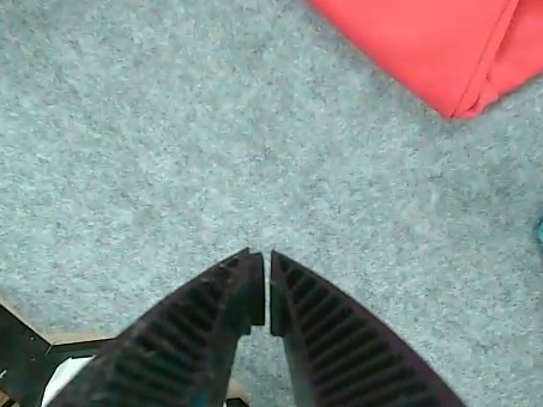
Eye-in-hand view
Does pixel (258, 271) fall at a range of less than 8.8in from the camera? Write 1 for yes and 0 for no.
1

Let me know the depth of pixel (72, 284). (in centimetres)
Approximately 25.4cm

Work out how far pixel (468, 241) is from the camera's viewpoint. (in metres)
Approximately 0.235m

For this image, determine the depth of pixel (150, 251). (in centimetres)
Approximately 24.5cm

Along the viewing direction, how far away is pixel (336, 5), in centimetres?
Approximately 18.6cm

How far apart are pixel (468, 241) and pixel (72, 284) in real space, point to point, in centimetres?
Approximately 17.8cm

